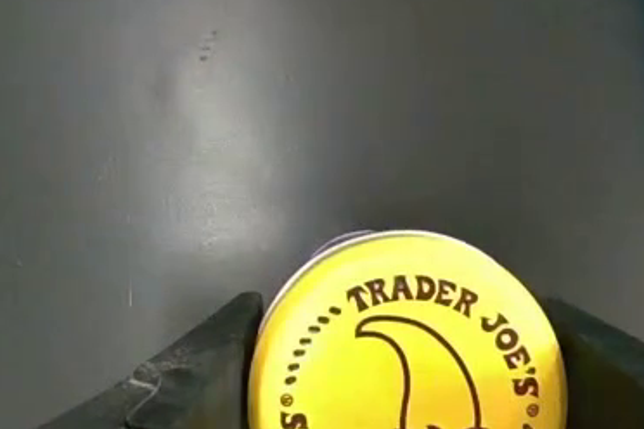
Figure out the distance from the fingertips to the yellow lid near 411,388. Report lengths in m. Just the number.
0.030

